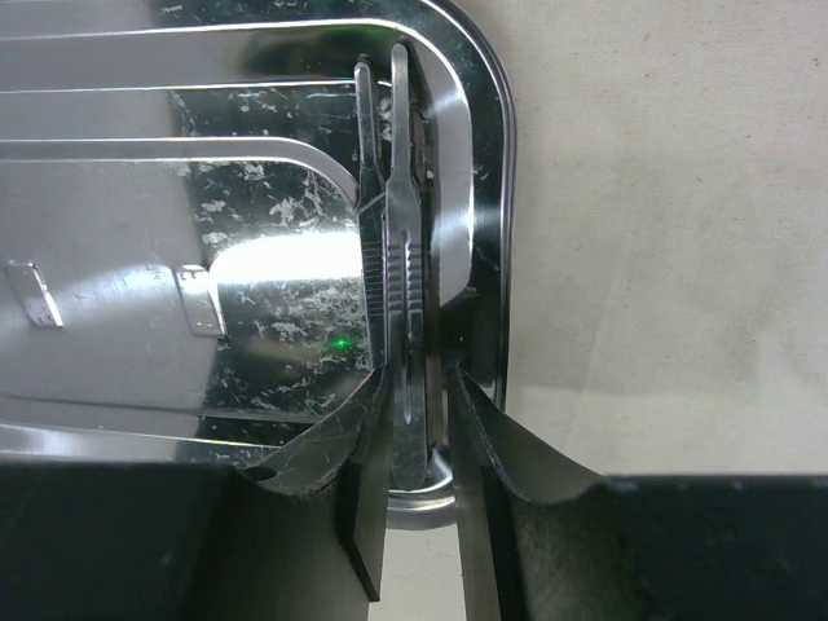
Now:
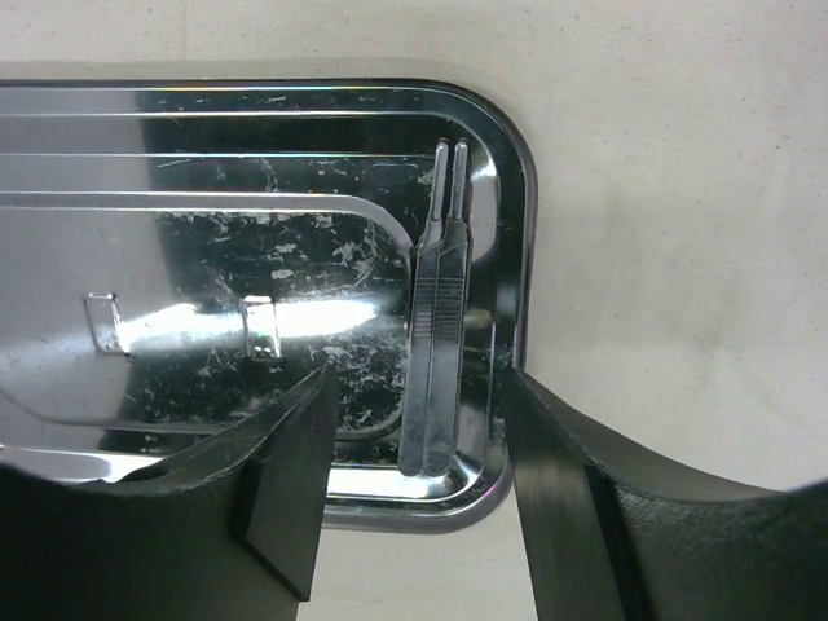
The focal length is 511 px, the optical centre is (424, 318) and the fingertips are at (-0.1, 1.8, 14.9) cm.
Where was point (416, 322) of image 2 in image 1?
[368, 296]
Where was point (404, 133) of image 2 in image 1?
[341, 51]
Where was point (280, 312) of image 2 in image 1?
[217, 282]
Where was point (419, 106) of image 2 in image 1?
[356, 11]
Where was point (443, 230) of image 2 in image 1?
[383, 183]
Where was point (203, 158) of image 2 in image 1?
[103, 93]
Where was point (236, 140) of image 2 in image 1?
[137, 68]
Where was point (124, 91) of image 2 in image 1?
out of view
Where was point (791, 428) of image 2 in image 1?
out of view
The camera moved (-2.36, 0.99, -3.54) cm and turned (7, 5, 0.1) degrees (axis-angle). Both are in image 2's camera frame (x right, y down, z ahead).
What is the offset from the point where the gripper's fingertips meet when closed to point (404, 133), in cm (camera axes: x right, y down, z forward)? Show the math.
Match in image 1: (341, 51)
Lens distortion: small
Without the rotation = (341, 51) rotated by (-7, -5, -0.1) degrees = (300, 122)
Disparity in x = 300 − 404 = -104 px
Pixels from centre = 300 − 424 = -124 px
Depth = (focal length × move right − pixels from centre × move ahead) / disparity = (511 × (-2.36) − (-124) × (-3.54)) / (-104) = (-1205.96 − 438.96) / (-104) = -1644.92 / (-104) = 15.8 cm
Right of the camera = (x − centre x) × depth / focal length = (404 − 424) × 15.8 / 511 = -0.6 cm
Down from the camera = (y − centre y) × depth / focal length = (133 − 318) × 15.8 / 511 = -5.7 cm
From the fingertips = (right, down, depth) − fingertips = (-0.6, -5.7, 15.8) − (-0.1, 1.8, 14.9) = (-0.5, -7.5, 0.9) cm
Would the fingertips close on that exact spot? no
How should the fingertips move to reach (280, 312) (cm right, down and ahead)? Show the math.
Match in image 1: (217, 282)
Lens distortion: small
Without the rotation = (217, 282) rotated by (-7, -5, -0.1) degrees = (163, 345)
Disparity in x = 163 − 280 = -117 px
Pixels from centre = 163 − 424 = -261 px
Depth = (focal length × move right − pixels from centre × move ahead) / disparity = (511 × (-2.36) − (-261) × (-3.54)) / (-117) = (-1205.96 − 923.94) / (-117) = -2129.9 / (-117) = 18.2 cm
Right of the camera = (x − centre x) × depth / focal length = (280 − 424) × 18.2 / 511 = -5.1 cm
Down from the camera = (y − centre y) × depth / focal length = (312 − 318) × 18.2 / 511 = -0.2 cm
From the fingertips = (right, down, depth) − fingertips = (-5.1, -0.2, 18.2) − (-0.1, 1.8, 14.9) = (-5.0, -2.0, 3.3) cm
Would the fingertips close on that exact spot? no
